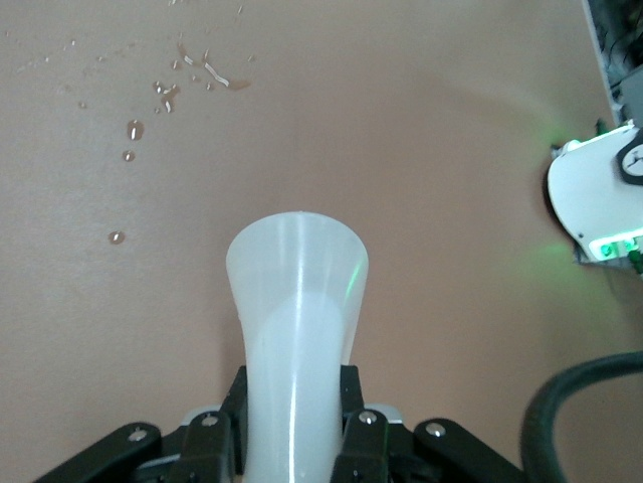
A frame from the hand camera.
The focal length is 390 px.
- Estimate depth: the spot at pixel x=463, y=386.
[A] 41.0 centimetres
[B] 19.1 centimetres
[C] 88.2 centimetres
- A
- Give the depth of the sauce at x=296, y=283 relative to the camera.
[A] 5.8 centimetres
[B] 26.4 centimetres
[C] 9.6 centimetres
[D] 15.9 centimetres
- D
- Looking at this photo, what's the depth of the spot at pixel x=588, y=190?
[A] 122.6 centimetres
[B] 32.1 centimetres
[C] 78.4 centimetres
[D] 50.1 centimetres
- D
- What depth does the camera see the spot at pixel x=493, y=318 at?
[A] 45.4 centimetres
[B] 68.1 centimetres
- A
- The spot at pixel x=209, y=351 to the sauce at x=296, y=283, how far?
[A] 43.9 centimetres
[B] 18.8 centimetres
[C] 28.7 centimetres
- B
- From where this photo was taken, how far away is the spot at pixel x=353, y=105?
[A] 183.1 centimetres
[B] 90.7 centimetres
[C] 44.9 centimetres
[D] 369.9 centimetres
- C
- Could you tell me how far apart the spot at pixel x=573, y=124 and the spot at pixel x=588, y=190 really are?
[A] 37.8 centimetres
[B] 20.8 centimetres
- B
